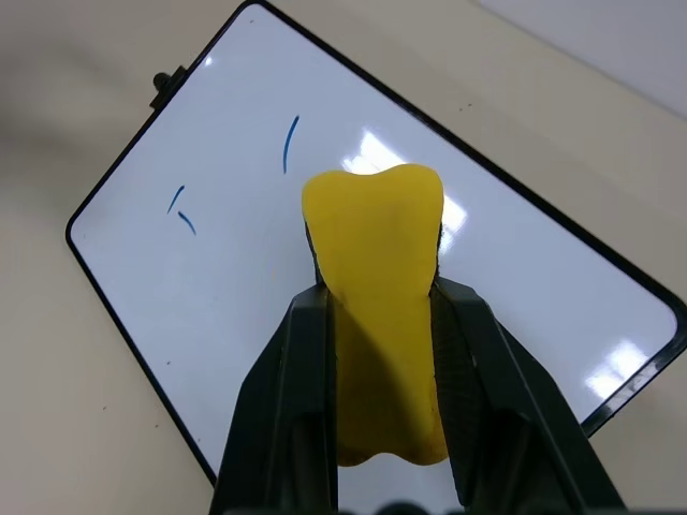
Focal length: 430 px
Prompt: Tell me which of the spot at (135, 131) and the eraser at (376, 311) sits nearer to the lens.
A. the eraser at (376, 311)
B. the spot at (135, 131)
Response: A. the eraser at (376, 311)

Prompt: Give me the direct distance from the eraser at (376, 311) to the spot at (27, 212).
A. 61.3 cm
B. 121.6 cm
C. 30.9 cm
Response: C. 30.9 cm

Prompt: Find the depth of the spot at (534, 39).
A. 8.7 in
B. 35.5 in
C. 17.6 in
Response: A. 8.7 in

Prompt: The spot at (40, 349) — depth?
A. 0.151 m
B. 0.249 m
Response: B. 0.249 m

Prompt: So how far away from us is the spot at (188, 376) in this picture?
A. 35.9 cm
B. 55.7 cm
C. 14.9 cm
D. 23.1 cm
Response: D. 23.1 cm

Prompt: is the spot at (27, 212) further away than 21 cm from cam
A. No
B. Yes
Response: B. Yes

